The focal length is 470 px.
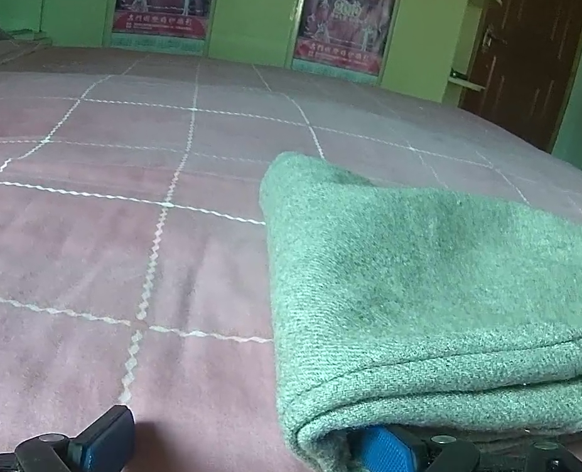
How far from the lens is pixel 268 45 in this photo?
2.037 metres

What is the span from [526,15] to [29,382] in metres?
3.331

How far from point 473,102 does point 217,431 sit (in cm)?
308.7

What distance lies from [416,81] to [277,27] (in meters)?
0.738

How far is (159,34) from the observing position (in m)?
1.912

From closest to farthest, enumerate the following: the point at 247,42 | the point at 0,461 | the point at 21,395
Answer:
the point at 0,461 → the point at 21,395 → the point at 247,42

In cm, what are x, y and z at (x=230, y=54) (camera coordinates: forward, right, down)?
(202.2, -25.4, -83.2)

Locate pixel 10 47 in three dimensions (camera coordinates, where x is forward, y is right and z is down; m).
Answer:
(1.140, -0.799, -0.595)

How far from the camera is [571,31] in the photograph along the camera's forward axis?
8.774ft

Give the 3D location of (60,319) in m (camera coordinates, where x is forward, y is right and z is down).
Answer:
(0.195, -0.105, 0.036)

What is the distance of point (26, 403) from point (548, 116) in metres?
3.570

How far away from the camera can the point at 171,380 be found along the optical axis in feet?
0.586

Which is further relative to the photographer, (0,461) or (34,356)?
(34,356)

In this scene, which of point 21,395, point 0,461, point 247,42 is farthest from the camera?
point 247,42

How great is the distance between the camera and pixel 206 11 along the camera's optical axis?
1909mm

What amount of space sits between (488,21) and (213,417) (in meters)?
3.097

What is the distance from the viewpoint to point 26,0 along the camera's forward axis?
5.523ft

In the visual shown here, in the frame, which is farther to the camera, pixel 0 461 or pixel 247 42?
pixel 247 42

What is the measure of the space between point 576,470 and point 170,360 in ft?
0.521

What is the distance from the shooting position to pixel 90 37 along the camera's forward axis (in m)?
1.842

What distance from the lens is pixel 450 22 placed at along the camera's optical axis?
2125 mm

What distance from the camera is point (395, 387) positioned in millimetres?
133
